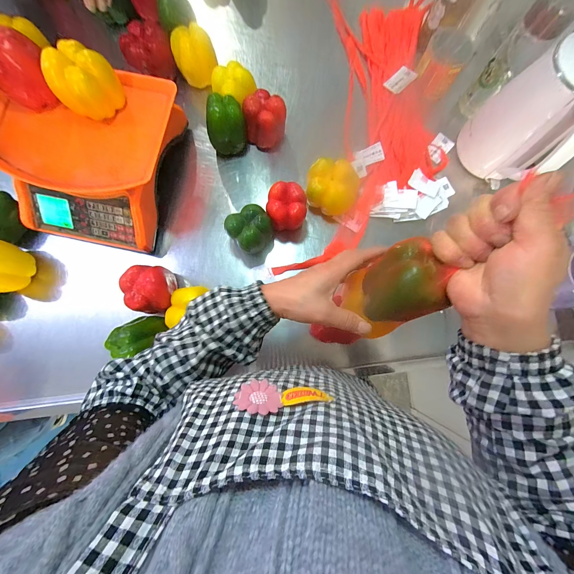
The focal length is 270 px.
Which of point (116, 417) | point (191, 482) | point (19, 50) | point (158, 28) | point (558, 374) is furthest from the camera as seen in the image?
point (158, 28)

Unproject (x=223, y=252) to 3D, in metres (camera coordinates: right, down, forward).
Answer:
(-0.130, -0.071, 0.538)

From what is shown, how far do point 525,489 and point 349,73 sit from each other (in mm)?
765

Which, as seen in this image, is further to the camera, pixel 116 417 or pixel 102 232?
pixel 102 232

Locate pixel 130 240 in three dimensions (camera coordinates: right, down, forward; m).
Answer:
(-0.294, -0.087, 0.499)

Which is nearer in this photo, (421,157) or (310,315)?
(310,315)

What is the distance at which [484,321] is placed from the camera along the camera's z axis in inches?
8.71

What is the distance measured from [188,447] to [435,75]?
763 mm

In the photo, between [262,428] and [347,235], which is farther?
[347,235]

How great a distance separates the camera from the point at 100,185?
1.336 ft

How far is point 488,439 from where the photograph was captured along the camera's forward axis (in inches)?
9.92

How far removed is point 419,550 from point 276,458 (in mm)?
89

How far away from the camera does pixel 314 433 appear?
18.0cm

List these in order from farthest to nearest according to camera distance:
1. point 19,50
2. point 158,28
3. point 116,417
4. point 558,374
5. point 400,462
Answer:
point 158,28, point 19,50, point 116,417, point 558,374, point 400,462

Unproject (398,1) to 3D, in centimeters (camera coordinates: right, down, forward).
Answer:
(27.1, -69.3, 64.4)

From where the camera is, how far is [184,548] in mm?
129

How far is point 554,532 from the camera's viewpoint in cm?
21.0

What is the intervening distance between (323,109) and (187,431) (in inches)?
26.06

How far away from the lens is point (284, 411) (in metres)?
0.21

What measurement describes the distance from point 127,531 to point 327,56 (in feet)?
2.75

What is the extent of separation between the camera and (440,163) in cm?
58.0

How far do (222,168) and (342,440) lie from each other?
1.816 feet

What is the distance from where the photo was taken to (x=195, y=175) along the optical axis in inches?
22.16
